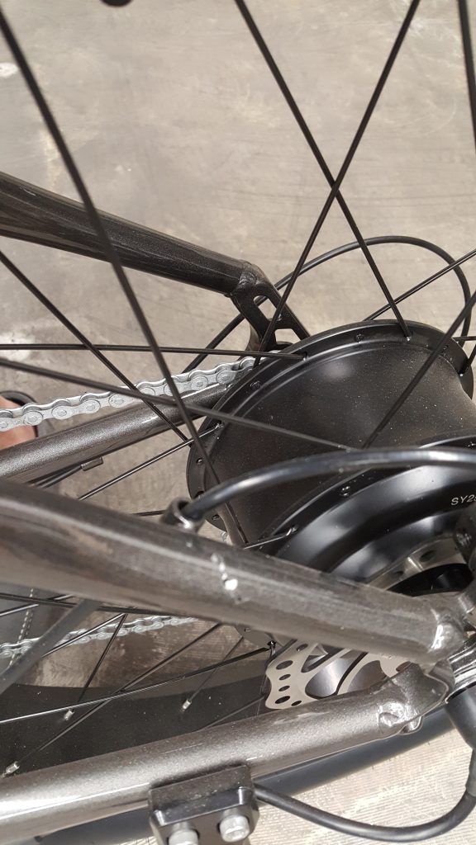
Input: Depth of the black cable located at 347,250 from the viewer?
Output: Roughly 0.583 m from the viewpoint.
